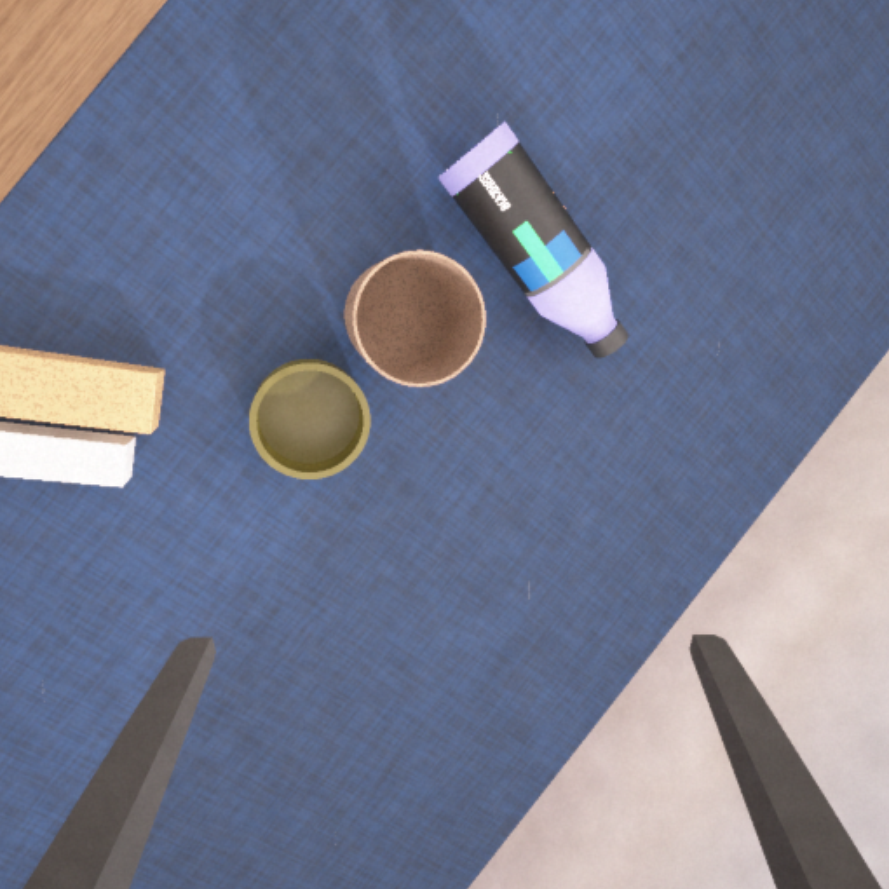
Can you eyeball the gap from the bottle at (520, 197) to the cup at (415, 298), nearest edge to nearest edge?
3.7 cm
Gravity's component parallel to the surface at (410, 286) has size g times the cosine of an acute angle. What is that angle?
90 deg
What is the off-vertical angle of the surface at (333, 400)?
90 deg
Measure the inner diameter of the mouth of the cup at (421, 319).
7.8 cm
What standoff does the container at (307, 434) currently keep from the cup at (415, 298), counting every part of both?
1.5 cm
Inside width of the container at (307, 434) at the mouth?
6.9 cm
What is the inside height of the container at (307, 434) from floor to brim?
2.7 cm
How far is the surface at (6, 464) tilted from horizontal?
0 deg
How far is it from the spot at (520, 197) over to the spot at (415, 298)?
10.3 cm
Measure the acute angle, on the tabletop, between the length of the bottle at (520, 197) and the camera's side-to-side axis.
50 deg
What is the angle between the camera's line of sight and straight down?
18 deg
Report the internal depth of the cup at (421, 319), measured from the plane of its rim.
7.8 cm
